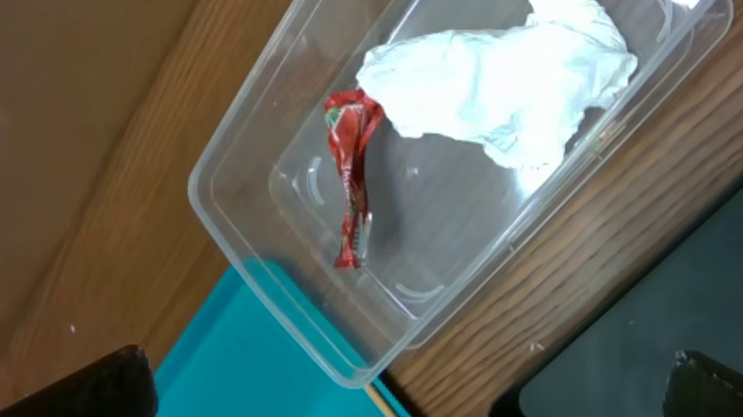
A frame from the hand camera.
1. Name the horizontal side of the gripper, as seen in the picture, where the wooden stick seen at (387, 414) is.
Left
2. Is the white tissue seen at (495, 89) farther from the gripper's fingertips than 13 centimeters, taking the shortest straight path? Yes or no?
Yes
3. In image coordinates, must the wooden stick seen at (387, 414) move up or down to reach the white tissue seen at (495, 89)?
Up
4. gripper goes 10 centimeters forward, fingertips short of the wooden stick seen at (387, 414)? Yes or no?
Yes
